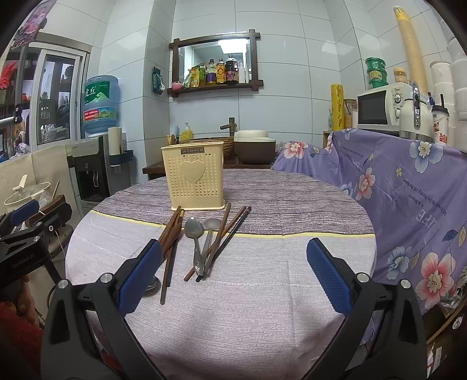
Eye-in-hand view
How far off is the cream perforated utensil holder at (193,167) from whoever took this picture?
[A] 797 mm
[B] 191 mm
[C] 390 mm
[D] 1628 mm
C
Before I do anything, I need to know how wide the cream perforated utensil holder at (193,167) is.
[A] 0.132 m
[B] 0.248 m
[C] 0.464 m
A
